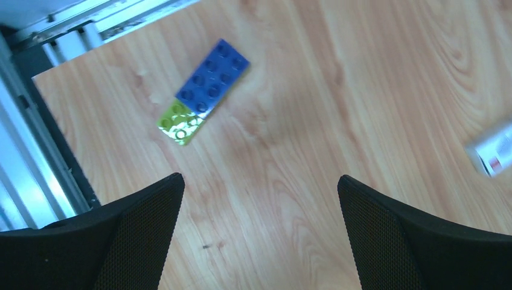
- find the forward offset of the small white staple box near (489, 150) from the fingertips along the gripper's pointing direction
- About 7 cm.
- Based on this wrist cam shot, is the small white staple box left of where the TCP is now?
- No.
